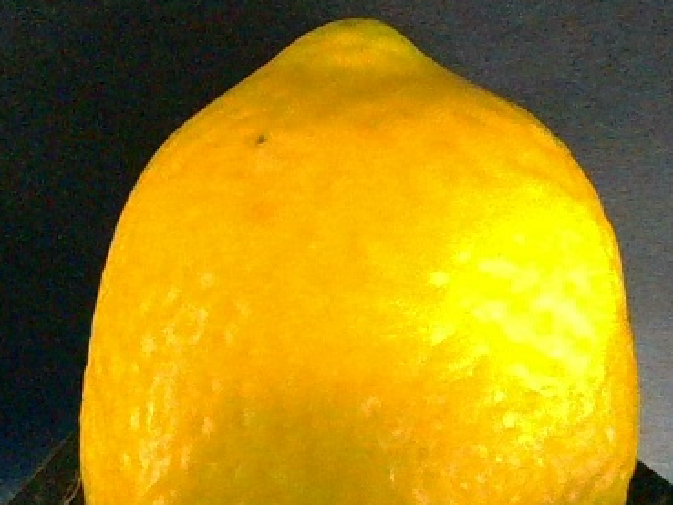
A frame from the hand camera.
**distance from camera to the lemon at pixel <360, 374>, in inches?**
Roughly 2.4 in.

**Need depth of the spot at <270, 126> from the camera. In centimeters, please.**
6.8 cm, roughly.

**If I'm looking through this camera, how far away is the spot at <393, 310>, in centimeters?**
Depth: 6.2 cm.

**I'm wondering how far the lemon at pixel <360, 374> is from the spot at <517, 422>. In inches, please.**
roughly 0.6 in

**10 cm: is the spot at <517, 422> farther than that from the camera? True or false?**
false

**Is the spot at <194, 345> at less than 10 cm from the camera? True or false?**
true

